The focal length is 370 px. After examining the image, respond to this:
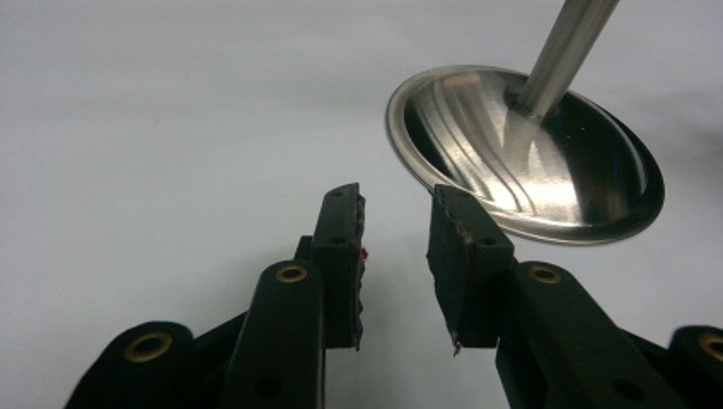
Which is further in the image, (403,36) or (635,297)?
(403,36)

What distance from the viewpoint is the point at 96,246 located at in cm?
12.9

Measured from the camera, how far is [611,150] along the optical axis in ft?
0.62

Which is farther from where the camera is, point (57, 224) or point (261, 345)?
point (57, 224)

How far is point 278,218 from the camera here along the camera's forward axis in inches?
5.78

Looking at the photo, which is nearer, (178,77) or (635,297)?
(635,297)

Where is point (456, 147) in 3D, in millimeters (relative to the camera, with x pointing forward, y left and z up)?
(180, -46, 28)

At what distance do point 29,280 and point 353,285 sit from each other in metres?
0.11

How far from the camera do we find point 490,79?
0.23m

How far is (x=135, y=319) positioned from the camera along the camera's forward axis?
4.49 inches

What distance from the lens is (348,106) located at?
204 mm

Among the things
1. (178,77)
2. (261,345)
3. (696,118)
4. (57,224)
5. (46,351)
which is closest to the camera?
(261,345)

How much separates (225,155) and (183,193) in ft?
0.09

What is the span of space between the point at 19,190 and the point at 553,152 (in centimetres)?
23.1

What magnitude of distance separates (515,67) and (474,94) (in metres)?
0.08

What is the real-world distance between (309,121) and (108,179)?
0.304 feet

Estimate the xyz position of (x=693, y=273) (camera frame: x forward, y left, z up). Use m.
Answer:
(0.153, -0.138, -0.028)

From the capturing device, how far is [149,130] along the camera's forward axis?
0.565ft

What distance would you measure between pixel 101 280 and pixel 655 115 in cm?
31.4

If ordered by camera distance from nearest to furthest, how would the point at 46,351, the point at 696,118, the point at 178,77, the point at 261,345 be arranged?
the point at 261,345 < the point at 46,351 < the point at 178,77 < the point at 696,118

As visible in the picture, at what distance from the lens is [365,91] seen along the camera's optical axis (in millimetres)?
217

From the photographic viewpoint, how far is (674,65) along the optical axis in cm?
29.9

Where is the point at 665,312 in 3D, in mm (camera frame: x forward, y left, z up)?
(138, -115, -41)
